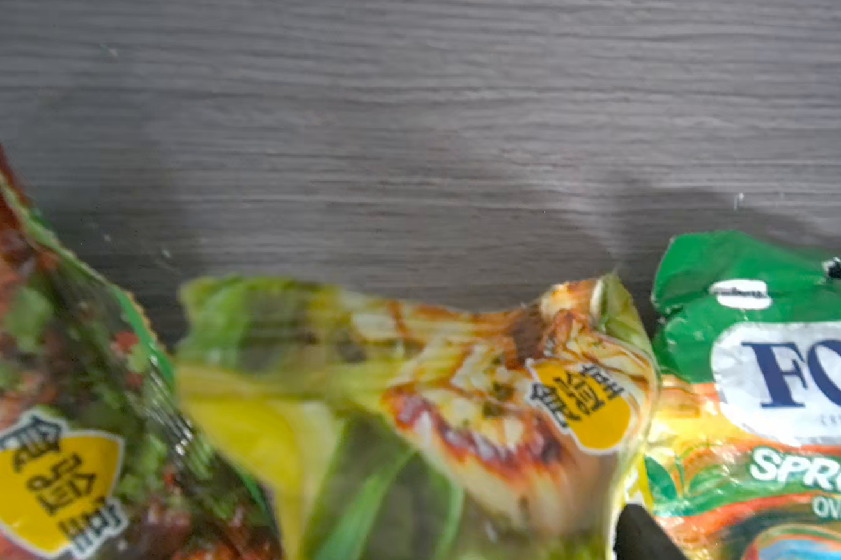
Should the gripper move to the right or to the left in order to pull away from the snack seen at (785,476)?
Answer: left
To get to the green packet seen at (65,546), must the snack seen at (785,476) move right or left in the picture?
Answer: left
